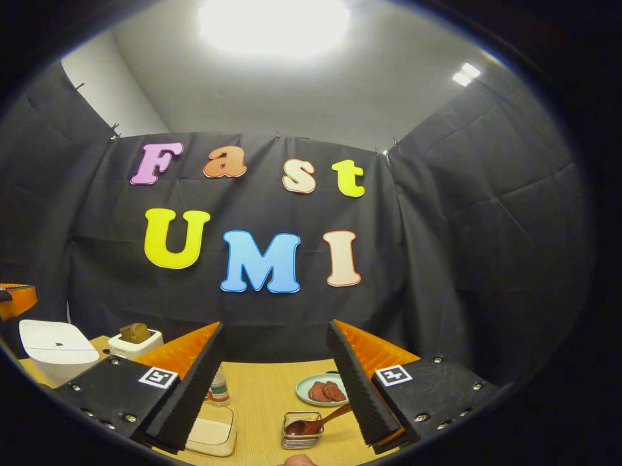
* **farther from camera (the point at (420,329) vs the point at (330,121)):** the point at (330,121)
* **d(the point at (306,122), the point at (420,329)):** 8.5 ft
* **range to the point at (377,158):** 4.3 ft
* **the point at (306,122) depth from viewpoint:** 7.4 ft
* **the point at (229,214) depth:** 3.0 ft
* **camera-to-point at (388,214) distance:** 3.6 ft
* **the point at (408,101) distance from lens:** 5.5 ft
